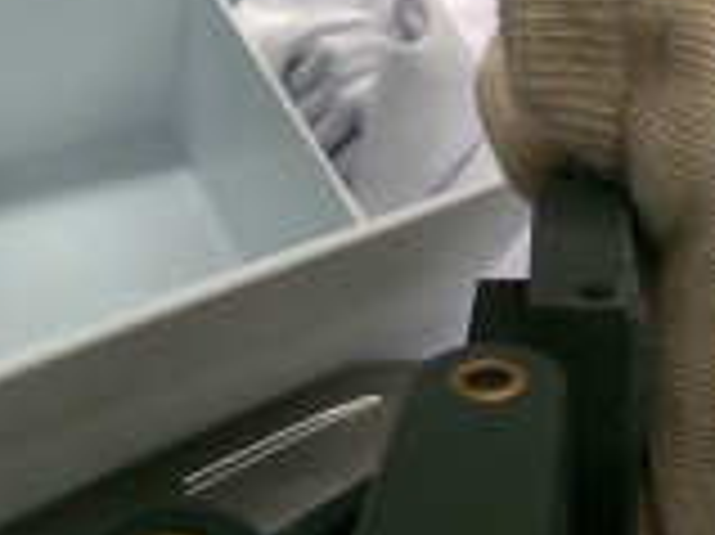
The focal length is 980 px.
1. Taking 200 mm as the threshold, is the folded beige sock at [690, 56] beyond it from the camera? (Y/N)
N
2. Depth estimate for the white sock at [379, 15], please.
around 192 mm
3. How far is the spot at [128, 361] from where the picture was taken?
around 147 mm
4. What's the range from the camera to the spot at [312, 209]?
around 185 mm
